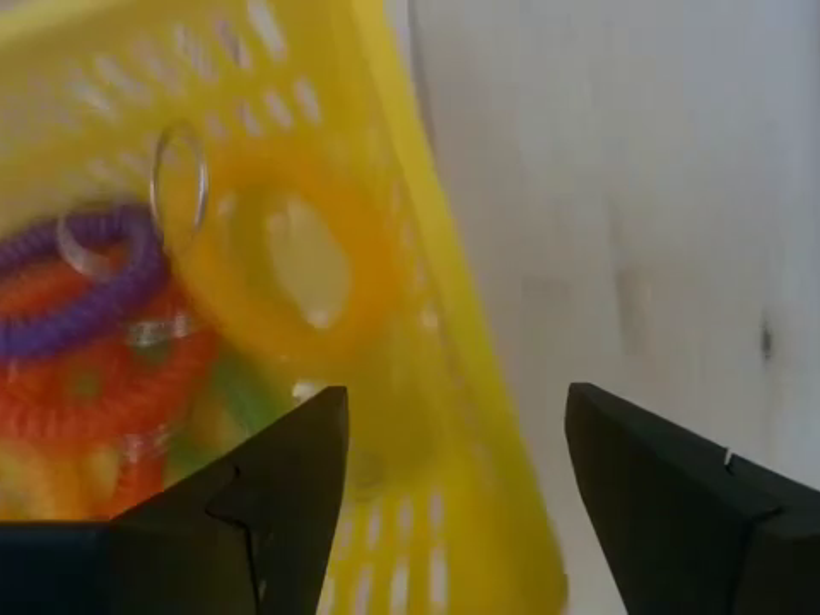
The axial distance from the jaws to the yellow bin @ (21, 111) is 0.054 m.
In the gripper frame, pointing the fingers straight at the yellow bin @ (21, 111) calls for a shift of 0.112 m to the left and 0.056 m up.
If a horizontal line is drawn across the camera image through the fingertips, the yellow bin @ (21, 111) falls above it.
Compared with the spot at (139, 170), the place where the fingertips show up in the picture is lower.
